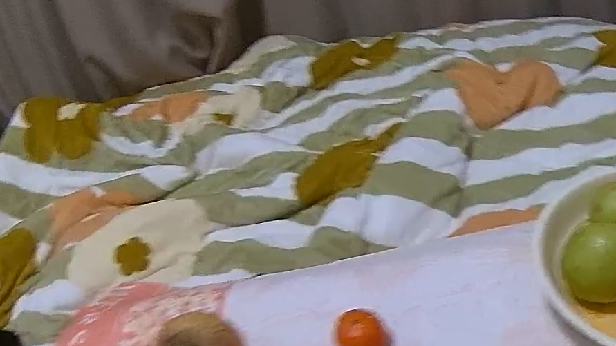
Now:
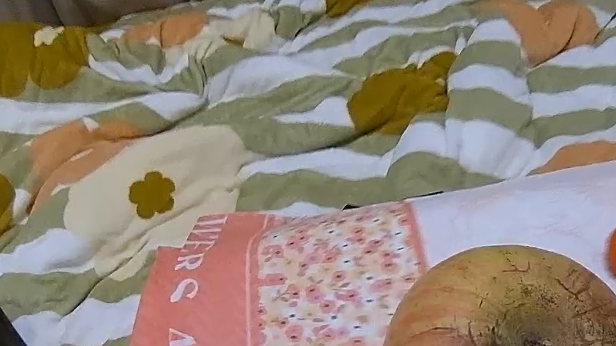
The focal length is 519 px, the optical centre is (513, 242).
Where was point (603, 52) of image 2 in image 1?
[558, 112]
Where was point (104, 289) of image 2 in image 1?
hidden
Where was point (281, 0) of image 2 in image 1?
[272, 75]
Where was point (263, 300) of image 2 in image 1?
out of view
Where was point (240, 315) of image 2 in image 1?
out of view
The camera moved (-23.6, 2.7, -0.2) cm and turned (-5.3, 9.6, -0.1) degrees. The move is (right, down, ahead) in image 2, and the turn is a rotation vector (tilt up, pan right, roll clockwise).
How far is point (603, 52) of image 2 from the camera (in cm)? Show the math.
Same point in image 1: (558, 112)
Lens distortion: too large to triangulate
Depth by eye: about 90.1 cm
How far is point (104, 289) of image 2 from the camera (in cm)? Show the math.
Same point in image 1: hidden, so can't triangulate
Depth by eye: about 49.2 cm
